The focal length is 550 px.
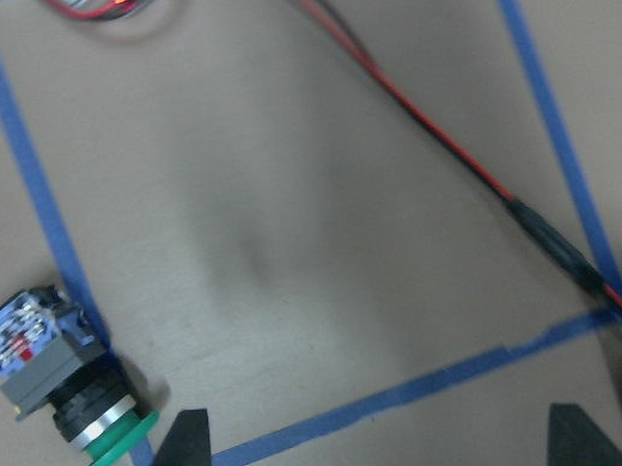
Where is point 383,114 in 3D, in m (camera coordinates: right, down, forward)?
(0.035, -0.057, 0.264)

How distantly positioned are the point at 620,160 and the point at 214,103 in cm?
20.0

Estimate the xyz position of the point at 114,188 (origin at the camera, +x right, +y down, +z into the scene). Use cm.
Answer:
(-9.1, -2.1, 25.9)

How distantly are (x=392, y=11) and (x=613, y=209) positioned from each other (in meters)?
0.146

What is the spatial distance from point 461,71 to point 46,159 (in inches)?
7.85

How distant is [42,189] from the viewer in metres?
0.257

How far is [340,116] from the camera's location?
0.864 ft

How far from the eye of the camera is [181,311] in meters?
0.261

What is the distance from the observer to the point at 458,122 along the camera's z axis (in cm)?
26.6

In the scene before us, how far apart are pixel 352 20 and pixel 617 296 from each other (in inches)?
7.31

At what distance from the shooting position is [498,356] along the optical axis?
0.877 ft

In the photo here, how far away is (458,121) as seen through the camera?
0.266m

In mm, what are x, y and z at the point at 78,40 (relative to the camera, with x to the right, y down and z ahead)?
(-107, -89, 257)

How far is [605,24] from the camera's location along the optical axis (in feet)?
0.883

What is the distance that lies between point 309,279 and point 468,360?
8.7 centimetres

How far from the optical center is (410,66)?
26.5cm

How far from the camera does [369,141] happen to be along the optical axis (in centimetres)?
26.4

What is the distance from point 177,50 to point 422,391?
19.9cm
